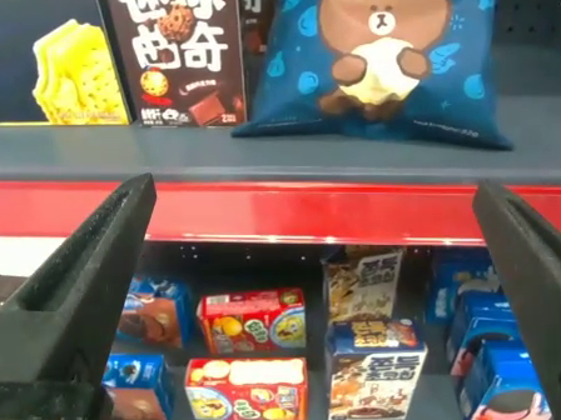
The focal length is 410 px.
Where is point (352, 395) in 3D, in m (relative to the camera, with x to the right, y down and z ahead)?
(0.093, 0.239, 0.523)

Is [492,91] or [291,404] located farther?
[291,404]

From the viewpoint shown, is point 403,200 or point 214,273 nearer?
point 403,200

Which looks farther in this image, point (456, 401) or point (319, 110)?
point (456, 401)

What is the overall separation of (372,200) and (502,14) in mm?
358

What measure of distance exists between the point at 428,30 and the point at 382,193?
111 mm

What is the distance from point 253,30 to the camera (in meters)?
0.459

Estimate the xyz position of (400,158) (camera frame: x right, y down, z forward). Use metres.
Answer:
(0.087, -0.038, 0.298)

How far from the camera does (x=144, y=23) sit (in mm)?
295

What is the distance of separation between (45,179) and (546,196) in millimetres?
357

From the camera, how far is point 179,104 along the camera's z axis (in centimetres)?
33.4

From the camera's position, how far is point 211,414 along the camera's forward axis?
0.542 meters

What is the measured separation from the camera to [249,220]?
28.7cm

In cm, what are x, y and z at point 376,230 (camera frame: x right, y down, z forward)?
(6.6, 1.4, 28.3)

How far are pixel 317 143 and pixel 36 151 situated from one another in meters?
0.225

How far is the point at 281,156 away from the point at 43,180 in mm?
181

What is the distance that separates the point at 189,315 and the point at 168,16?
0.475 m

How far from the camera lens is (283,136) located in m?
0.329

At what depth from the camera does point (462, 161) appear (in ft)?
0.962

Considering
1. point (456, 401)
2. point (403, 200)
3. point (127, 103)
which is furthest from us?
point (456, 401)

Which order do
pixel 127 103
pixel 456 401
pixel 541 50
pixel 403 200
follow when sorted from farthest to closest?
1. pixel 456 401
2. pixel 541 50
3. pixel 127 103
4. pixel 403 200

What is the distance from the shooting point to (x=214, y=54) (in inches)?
12.03

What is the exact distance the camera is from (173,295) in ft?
2.029
